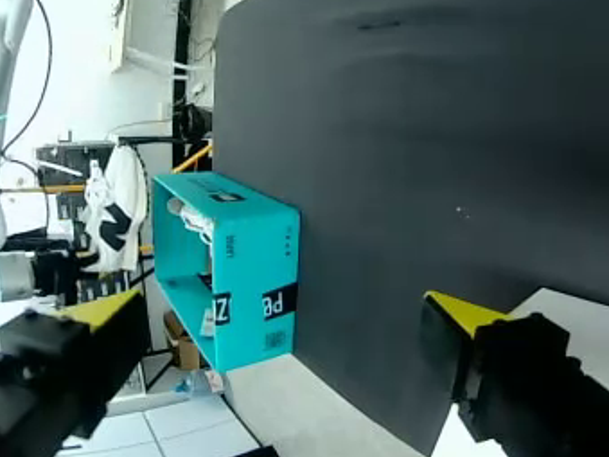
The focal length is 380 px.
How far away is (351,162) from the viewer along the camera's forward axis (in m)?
0.518

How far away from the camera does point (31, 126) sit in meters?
2.455

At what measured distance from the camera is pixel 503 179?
0.337 meters

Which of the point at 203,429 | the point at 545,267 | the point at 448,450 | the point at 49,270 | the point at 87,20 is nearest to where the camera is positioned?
the point at 448,450

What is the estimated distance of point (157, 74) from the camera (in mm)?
2976

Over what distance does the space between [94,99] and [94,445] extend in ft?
9.757

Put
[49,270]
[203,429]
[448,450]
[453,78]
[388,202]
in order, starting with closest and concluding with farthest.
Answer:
[448,450] < [453,78] < [388,202] < [49,270] < [203,429]

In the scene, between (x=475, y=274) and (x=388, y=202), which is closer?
(x=475, y=274)

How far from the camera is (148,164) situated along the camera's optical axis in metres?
3.152

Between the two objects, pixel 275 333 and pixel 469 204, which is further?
pixel 275 333

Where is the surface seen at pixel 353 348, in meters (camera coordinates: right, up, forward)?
(0.076, -0.187, 0.567)

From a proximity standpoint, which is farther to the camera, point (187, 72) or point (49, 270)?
point (187, 72)

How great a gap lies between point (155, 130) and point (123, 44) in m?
0.966

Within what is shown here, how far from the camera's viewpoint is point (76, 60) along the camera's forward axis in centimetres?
250.9

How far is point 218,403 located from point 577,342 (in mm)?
3582

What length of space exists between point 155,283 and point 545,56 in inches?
144.90

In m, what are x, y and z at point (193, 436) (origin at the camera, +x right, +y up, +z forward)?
(-0.907, -1.842, 2.834)

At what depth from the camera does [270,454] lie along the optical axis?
2644mm

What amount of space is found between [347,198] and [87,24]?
3.142m

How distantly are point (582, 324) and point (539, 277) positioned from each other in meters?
0.085

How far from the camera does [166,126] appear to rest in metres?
3.159

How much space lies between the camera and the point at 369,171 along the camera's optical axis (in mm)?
492

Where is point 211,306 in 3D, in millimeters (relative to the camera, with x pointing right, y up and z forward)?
(-209, -183, 838)
